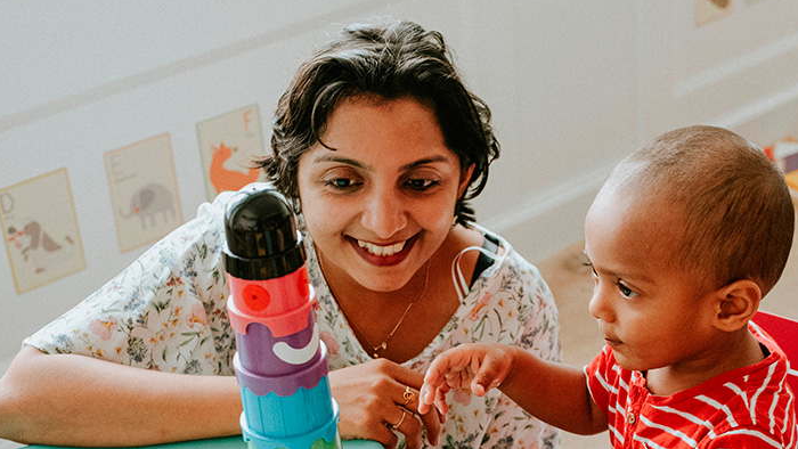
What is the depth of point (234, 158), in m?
2.402
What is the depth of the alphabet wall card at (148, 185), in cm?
230.1
